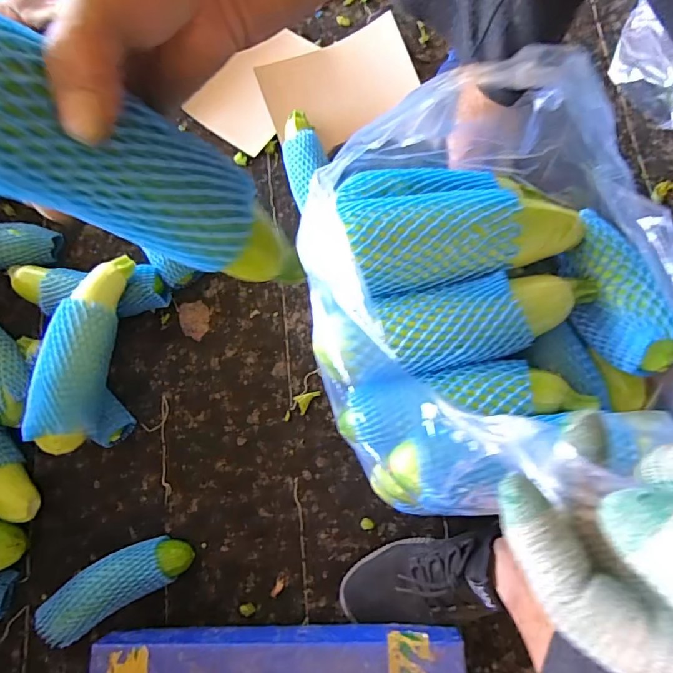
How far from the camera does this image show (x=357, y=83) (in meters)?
0.75

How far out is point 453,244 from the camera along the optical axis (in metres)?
0.41

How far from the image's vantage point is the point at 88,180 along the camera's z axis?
23.4 centimetres

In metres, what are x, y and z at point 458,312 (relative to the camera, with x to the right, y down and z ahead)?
(0.106, -0.021, 0.411)

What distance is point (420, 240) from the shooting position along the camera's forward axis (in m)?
0.41

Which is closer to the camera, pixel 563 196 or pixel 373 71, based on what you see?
pixel 563 196

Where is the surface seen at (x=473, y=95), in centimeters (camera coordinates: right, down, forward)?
(15.1, -26.6, 52.2)

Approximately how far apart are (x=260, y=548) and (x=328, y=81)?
27.08 inches

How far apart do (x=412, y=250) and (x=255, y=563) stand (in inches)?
17.88

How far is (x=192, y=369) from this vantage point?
2.205ft

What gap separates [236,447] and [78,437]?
0.19 m

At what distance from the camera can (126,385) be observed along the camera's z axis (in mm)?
670

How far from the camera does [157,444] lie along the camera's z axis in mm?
647

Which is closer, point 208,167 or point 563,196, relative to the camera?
point 208,167

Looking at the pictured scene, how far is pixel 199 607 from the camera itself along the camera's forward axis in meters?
0.59

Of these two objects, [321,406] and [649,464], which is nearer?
[649,464]

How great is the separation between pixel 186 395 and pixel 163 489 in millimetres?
127

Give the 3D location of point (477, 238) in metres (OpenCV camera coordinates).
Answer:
(0.121, -0.084, 0.406)

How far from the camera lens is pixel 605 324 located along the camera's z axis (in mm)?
444

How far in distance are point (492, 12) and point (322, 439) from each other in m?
0.51

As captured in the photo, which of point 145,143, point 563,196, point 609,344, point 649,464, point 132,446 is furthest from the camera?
point 132,446

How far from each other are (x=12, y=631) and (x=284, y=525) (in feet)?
1.19

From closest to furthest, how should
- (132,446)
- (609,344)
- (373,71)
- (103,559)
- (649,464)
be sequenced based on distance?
1. (649,464)
2. (609,344)
3. (103,559)
4. (132,446)
5. (373,71)
